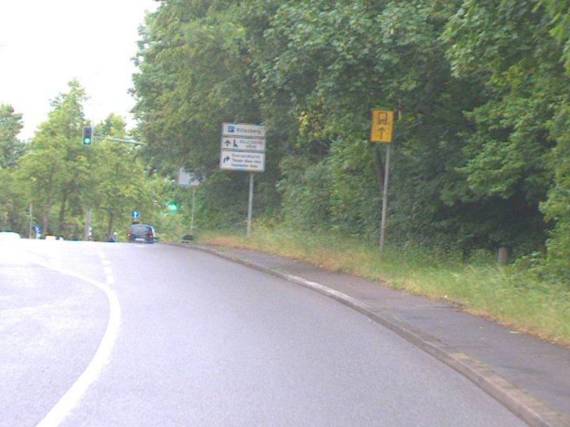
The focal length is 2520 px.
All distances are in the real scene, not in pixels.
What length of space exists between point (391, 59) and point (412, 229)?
355 inches

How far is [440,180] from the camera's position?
51940mm

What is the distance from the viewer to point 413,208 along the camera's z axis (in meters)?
57.6

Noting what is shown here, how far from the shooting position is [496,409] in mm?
18750

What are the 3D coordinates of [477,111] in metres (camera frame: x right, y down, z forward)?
(4.00, -2.10, 52.11)

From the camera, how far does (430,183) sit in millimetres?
51967

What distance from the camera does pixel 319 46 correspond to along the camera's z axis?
1908 inches

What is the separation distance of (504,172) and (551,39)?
45.9 feet

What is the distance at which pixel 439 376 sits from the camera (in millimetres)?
21810

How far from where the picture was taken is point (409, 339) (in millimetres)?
27425

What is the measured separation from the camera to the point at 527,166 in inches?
1761

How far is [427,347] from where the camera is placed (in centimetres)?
2600

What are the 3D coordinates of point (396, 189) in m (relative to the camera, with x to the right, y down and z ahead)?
(2.59, -0.56, 58.36)

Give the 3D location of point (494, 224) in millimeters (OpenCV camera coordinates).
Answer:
(4178, 207, 49964)
